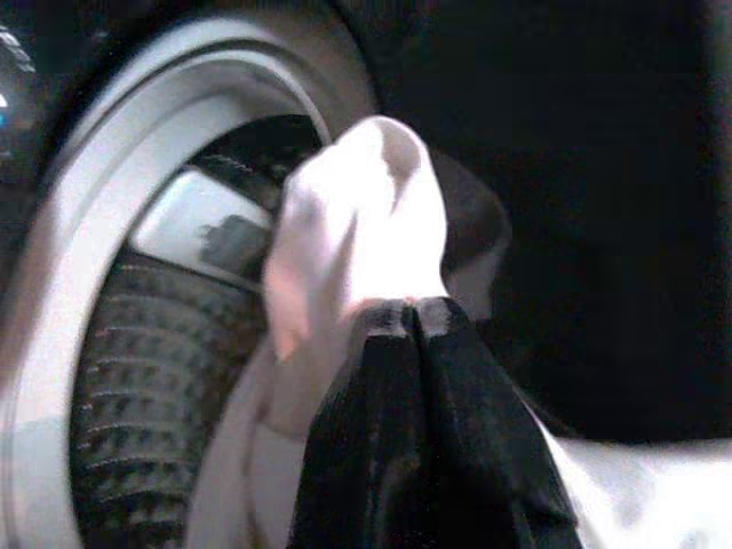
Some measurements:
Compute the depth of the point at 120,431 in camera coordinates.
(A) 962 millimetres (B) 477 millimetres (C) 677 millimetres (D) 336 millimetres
(B)
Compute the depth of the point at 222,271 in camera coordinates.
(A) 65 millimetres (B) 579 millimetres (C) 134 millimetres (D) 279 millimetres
(B)
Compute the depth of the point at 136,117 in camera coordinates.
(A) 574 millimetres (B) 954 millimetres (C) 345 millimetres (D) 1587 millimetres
(C)
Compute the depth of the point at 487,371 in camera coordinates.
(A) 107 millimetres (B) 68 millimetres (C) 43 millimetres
(B)
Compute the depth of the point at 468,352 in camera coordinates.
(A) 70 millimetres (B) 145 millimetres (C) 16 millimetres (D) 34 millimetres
(A)
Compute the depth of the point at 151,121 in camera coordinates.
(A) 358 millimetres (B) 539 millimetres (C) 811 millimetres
(A)
